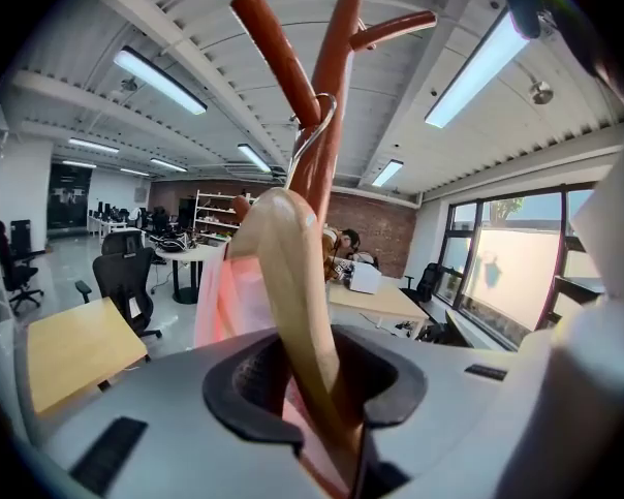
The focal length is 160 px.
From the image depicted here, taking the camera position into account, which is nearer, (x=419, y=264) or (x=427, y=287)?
(x=427, y=287)

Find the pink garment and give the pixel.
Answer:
(226, 301)

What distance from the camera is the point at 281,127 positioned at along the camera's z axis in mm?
2232

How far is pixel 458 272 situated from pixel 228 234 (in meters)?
6.308

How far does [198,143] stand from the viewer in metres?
2.741

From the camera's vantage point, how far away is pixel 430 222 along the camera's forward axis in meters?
3.769

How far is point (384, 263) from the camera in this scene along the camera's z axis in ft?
15.381

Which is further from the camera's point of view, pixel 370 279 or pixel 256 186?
pixel 256 186

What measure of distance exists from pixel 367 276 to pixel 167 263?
4.230 m

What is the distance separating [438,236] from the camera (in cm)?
347.1

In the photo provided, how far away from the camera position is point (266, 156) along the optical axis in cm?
339.6

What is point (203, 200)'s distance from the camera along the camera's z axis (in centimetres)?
454.7

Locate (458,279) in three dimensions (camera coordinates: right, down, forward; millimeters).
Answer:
(3427, 682, 2836)

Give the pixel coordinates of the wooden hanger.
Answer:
[294,301]

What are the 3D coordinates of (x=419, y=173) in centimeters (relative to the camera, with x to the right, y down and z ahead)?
(239.2, -171.9, 288.7)

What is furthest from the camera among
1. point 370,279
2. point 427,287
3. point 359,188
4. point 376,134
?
point 359,188

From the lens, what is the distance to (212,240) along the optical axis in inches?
178.56

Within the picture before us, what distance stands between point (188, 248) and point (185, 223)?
12.233ft

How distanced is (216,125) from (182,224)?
393.5cm
